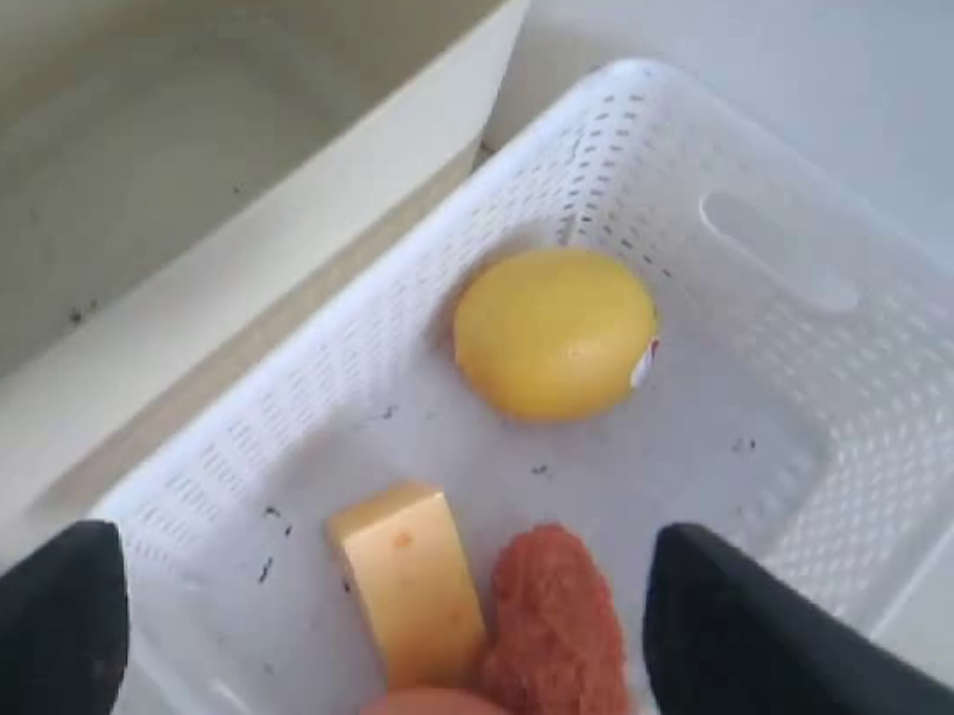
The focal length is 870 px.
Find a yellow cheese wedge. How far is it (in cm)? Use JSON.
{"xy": [397, 544], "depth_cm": 24.5}
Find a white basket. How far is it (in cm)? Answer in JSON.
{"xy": [786, 425], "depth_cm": 30.1}
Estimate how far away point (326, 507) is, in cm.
28.8
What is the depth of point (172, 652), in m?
0.204
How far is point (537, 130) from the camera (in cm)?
24.4
